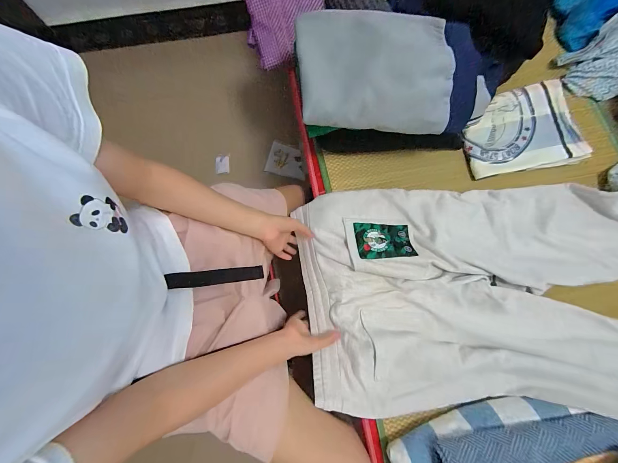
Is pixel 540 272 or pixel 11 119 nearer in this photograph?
pixel 11 119

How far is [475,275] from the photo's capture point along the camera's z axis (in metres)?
0.55

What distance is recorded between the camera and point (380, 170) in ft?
2.04

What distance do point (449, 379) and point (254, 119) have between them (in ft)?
3.63

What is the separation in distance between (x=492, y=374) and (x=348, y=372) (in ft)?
0.90

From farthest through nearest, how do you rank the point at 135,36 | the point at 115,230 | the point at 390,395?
the point at 135,36
the point at 390,395
the point at 115,230

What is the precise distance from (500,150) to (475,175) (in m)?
0.09

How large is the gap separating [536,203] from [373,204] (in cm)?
37.5

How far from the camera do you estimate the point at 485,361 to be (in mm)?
510

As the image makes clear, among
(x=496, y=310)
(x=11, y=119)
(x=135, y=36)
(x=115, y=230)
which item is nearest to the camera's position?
(x=11, y=119)

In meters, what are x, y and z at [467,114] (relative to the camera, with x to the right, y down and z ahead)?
(0.300, -0.221, 0.508)

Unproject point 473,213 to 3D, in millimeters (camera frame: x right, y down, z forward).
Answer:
(370, -41, 602)

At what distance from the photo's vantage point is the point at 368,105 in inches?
17.45

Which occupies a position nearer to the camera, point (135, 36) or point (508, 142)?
point (508, 142)

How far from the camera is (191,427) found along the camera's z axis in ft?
1.30

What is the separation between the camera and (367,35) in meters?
0.51

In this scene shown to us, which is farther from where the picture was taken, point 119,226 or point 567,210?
point 567,210

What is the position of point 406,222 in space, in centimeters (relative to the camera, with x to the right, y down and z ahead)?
(21.4, -1.9, 59.1)

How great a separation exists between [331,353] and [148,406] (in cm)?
32.8

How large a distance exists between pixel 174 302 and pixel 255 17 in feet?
2.16

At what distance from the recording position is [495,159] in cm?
63.5

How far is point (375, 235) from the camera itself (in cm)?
56.9

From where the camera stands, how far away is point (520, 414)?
1.575ft
